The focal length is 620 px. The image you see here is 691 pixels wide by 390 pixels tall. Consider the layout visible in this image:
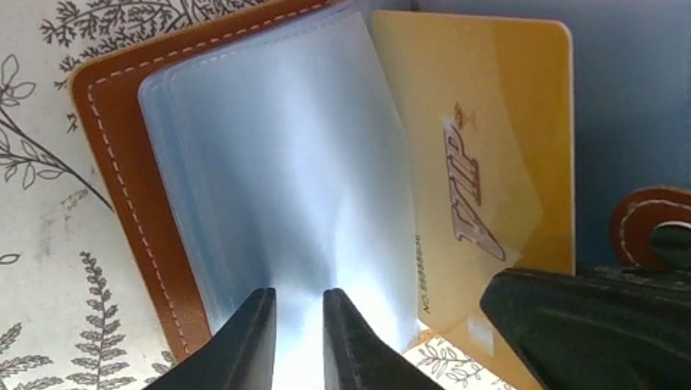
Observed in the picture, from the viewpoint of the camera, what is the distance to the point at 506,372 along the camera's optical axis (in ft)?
0.458

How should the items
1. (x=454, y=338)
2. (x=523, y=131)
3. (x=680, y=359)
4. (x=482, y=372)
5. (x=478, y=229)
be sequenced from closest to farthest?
(x=680, y=359), (x=523, y=131), (x=478, y=229), (x=454, y=338), (x=482, y=372)

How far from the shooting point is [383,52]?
14.2cm

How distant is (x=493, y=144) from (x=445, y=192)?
0.023 meters

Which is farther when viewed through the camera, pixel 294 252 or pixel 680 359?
pixel 294 252

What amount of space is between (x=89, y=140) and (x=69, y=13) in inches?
0.96

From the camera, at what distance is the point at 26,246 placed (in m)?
0.124

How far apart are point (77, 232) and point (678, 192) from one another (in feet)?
0.373

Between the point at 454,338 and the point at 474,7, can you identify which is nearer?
the point at 474,7

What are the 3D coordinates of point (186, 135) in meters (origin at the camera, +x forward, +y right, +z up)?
(0.126, -0.033, 0.012)

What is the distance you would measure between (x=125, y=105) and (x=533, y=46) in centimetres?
7.7

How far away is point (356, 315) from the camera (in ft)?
0.394

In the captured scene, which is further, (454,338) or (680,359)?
(454,338)

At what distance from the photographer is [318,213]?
144 mm

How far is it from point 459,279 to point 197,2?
0.283 feet

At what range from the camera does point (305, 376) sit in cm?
16.2

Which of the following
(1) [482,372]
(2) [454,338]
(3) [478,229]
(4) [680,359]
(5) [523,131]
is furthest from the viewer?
(1) [482,372]

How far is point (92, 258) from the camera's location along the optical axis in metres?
0.131

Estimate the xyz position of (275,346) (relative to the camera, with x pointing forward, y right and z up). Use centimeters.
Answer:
(14.2, -1.6, -3.5)

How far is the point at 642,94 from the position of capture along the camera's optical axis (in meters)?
0.104

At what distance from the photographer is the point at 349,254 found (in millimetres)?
153

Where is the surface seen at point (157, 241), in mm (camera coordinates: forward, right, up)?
(135, -42, -10)

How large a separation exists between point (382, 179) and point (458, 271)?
1.13 inches
